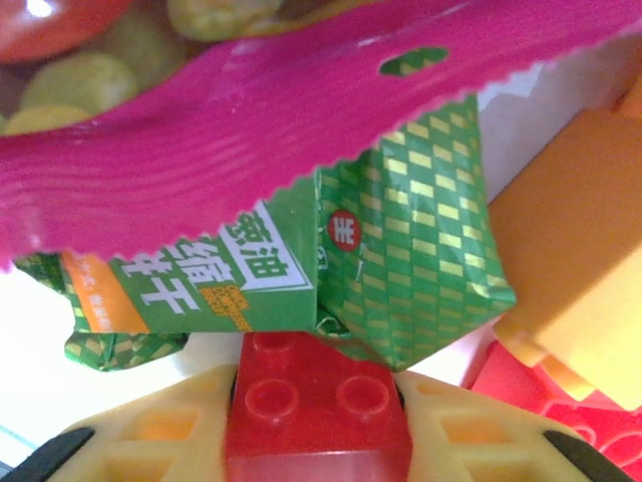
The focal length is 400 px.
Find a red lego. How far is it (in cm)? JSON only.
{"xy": [316, 403], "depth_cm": 7.3}
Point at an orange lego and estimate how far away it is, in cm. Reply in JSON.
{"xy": [572, 261], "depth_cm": 6.2}
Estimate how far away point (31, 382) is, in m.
0.09
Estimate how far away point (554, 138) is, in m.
0.08
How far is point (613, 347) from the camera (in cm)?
6.3
